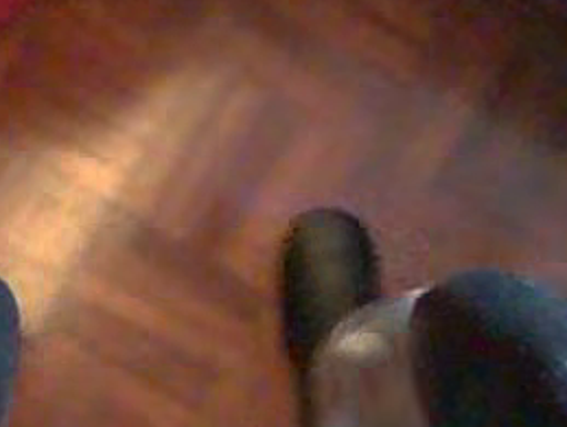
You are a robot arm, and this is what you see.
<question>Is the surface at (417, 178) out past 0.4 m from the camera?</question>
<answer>Yep</answer>
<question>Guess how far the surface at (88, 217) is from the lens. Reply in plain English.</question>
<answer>The surface at (88, 217) lies at roughly 0.625 m from the camera.</answer>
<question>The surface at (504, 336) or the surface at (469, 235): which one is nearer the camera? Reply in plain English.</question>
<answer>When the surface at (504, 336) and the surface at (469, 235) are compared by distance to the camera, the closer is the surface at (504, 336).</answer>
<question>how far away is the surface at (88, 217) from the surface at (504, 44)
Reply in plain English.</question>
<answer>The actual distance between the surface at (504, 44) and the surface at (88, 217) is close to 0.321 m.</answer>
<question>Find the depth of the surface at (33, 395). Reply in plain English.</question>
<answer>From the viewpoint of this photo, the surface at (33, 395) is 0.619 m away.</answer>
